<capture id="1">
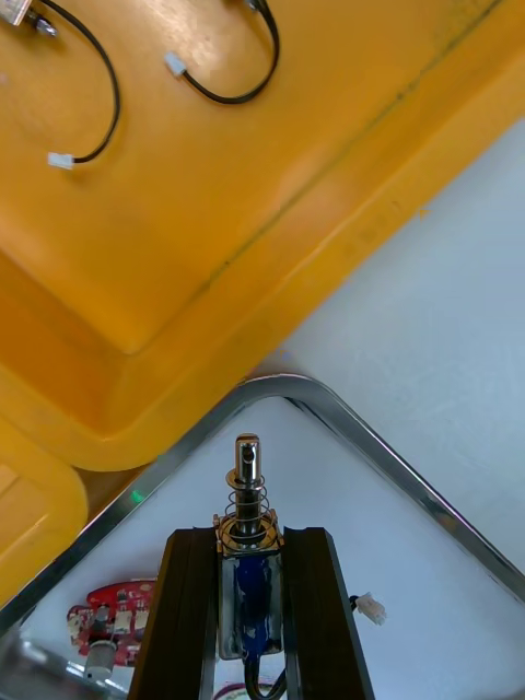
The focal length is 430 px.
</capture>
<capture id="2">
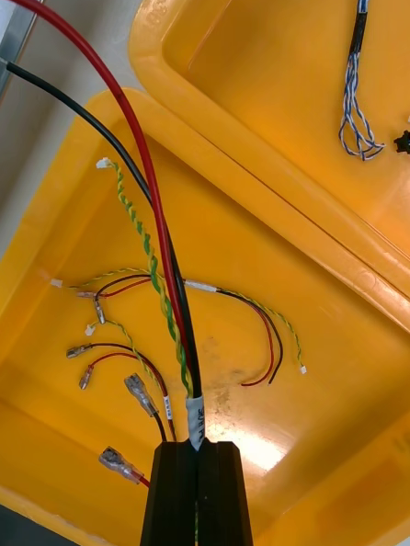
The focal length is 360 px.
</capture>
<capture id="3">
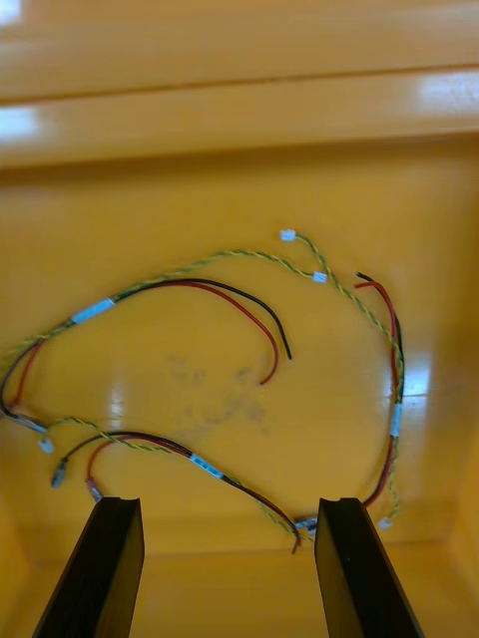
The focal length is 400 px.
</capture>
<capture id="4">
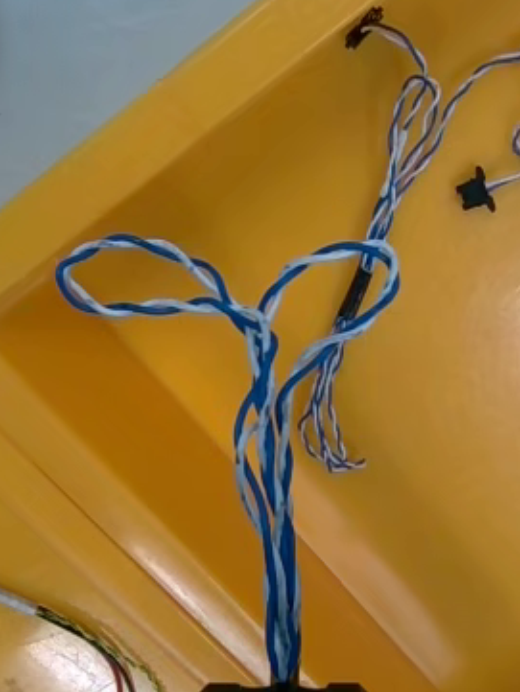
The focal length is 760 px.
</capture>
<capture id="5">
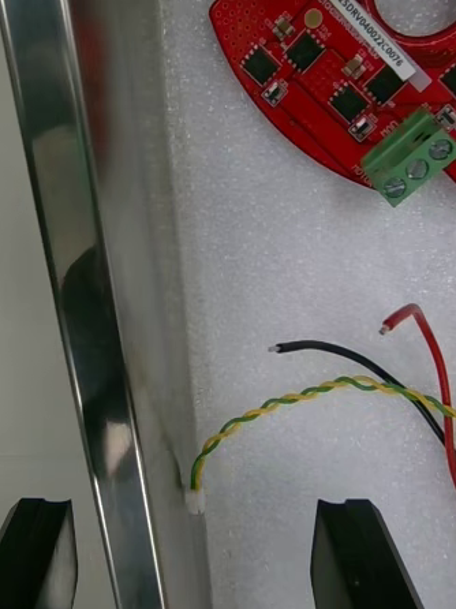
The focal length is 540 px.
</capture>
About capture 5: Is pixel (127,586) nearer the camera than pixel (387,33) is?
no
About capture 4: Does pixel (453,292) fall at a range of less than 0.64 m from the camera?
yes
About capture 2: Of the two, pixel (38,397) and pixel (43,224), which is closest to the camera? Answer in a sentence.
Weighing pixel (38,397) against pixel (43,224) for camera distance, the nearer is pixel (43,224).
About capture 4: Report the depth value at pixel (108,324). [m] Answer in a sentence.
Along the camera's viewing axis, pixel (108,324) is 0.266 m out.
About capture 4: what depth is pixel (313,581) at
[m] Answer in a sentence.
The z-distance from the camera to pixel (313,581) is 0.293 m.
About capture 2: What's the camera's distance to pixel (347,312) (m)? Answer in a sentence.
The camera is separated from pixel (347,312) by 0.274 m.
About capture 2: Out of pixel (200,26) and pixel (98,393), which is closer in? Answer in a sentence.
Comparing pixel (200,26) and pixel (98,393), the smaller distance from the camera belongs to pixel (200,26).
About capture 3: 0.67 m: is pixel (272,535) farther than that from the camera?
no
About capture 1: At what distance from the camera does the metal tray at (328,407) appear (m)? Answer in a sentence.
The metal tray at (328,407) lies at roughly 0.201 m from the camera.
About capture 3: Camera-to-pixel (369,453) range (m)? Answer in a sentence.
The image puts pixel (369,453) at a depth of 0.239 m.
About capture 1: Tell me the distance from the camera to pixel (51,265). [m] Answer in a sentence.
The camera sees pixel (51,265) at a depth of 0.192 m.
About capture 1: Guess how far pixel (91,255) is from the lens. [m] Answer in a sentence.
Relative to the camera, pixel (91,255) sits at a depth of 0.192 m.
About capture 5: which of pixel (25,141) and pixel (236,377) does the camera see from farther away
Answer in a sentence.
Ranking pixel (25,141) and pixel (236,377) by depth, the farther comes out as pixel (236,377).
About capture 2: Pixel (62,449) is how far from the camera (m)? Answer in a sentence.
The z-distance from the camera to pixel (62,449) is 0.320 m.
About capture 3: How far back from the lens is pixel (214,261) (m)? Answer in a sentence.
The camera sees pixel (214,261) at a depth of 0.183 m.
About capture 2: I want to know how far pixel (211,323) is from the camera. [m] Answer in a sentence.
The distance from the camera to pixel (211,323) is 0.281 m.
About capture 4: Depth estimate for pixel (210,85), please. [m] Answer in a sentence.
Pixel (210,85) lies at roughly 0.176 m from the camera.
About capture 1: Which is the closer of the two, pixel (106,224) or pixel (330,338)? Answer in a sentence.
Of pixel (106,224) and pixel (330,338), the camera is closer to pixel (106,224).
